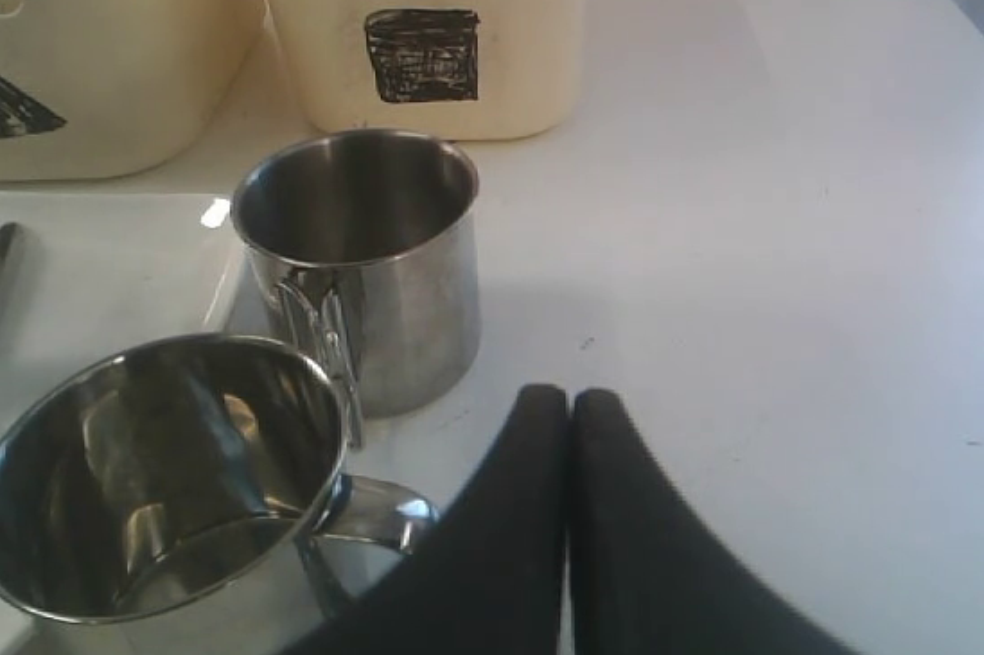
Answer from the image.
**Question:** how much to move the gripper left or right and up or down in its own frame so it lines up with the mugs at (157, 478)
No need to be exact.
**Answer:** 13 cm to the left and 11 cm down

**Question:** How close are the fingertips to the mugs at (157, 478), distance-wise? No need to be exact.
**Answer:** 22 cm

